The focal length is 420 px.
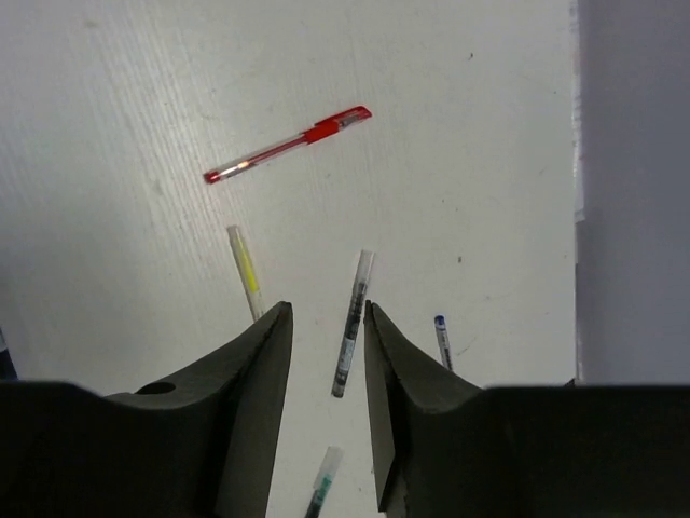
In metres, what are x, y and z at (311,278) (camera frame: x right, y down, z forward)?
(-0.030, 0.012, 0.365)

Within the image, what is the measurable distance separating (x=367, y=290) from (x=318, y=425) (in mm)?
136

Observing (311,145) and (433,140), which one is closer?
(311,145)

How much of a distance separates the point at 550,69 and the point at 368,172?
11.00 inches

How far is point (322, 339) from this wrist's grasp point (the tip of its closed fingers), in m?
0.240

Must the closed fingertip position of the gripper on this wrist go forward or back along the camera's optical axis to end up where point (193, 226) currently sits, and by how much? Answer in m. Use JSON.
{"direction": "forward", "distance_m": 0.155}

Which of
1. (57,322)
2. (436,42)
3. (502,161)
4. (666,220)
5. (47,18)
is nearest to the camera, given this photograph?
(47,18)

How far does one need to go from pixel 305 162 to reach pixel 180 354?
178 mm

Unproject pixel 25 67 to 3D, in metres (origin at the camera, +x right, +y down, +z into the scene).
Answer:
(-0.183, -0.113, 0.239)

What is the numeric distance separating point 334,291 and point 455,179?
0.572 ft

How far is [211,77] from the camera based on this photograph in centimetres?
29.3

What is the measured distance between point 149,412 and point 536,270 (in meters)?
0.561

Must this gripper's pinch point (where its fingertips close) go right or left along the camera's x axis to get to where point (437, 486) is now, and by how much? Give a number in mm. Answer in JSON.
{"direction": "right", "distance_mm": 17}

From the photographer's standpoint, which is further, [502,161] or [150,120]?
[502,161]

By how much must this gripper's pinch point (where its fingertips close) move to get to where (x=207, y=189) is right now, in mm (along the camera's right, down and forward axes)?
(-94, -72, 156)

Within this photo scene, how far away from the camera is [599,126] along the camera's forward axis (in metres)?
0.531

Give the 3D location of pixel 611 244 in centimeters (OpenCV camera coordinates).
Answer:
(36.5, -2.9, 57.3)

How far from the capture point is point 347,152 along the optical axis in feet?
1.184

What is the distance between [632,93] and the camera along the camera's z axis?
489 mm

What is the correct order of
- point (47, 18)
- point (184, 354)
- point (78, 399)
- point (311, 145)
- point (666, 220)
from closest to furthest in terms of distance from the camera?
point (78, 399)
point (47, 18)
point (184, 354)
point (311, 145)
point (666, 220)

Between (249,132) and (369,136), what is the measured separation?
10.9cm

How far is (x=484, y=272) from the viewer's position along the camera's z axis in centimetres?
48.5

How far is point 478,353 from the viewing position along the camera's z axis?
0.507 metres

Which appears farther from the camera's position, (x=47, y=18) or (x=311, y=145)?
(x=311, y=145)

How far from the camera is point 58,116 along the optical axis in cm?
25.1

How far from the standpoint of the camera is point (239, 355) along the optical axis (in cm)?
9.5

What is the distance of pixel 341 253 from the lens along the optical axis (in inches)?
14.82
